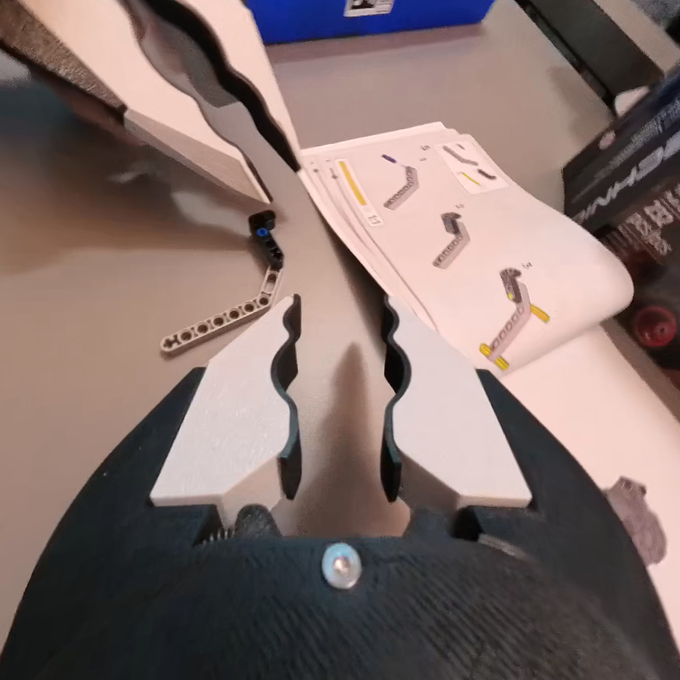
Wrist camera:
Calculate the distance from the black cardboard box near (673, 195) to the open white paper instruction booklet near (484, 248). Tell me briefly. Around 8.9 centimetres.
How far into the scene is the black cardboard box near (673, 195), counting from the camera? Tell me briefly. I'd say 16.4 centimetres.
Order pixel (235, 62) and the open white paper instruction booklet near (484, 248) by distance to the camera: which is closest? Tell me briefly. The nearer one is pixel (235, 62).
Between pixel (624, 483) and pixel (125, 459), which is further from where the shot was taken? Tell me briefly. It's pixel (624, 483).
